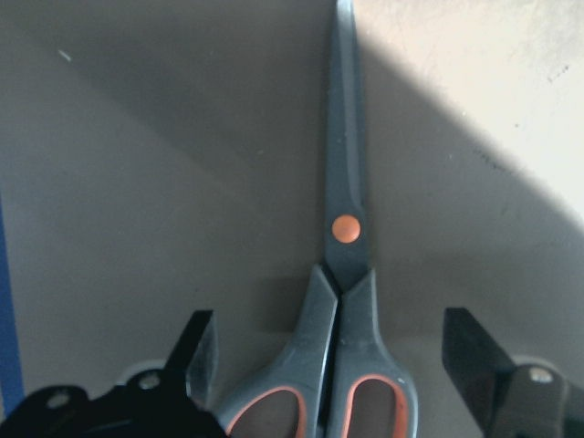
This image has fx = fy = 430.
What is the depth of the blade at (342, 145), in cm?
16.0
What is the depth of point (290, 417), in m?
0.171
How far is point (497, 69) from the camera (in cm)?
14.9
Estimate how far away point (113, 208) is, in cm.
16.2
